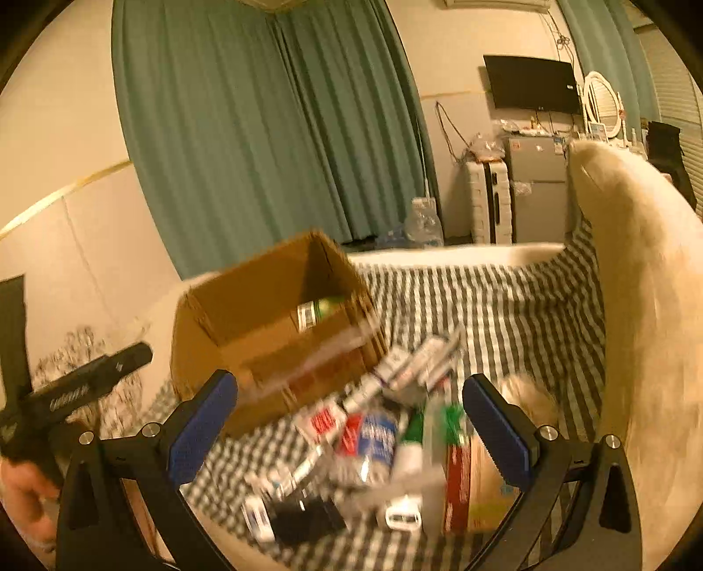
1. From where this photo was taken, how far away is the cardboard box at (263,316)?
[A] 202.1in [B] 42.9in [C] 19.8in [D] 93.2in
[C]
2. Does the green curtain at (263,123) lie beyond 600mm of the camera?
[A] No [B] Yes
[B]
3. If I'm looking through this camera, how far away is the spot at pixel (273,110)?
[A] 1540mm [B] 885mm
[A]
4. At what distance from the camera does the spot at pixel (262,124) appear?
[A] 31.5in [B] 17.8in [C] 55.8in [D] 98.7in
[C]
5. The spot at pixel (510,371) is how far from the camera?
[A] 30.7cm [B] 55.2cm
[A]
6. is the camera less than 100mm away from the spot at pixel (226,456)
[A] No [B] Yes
[A]
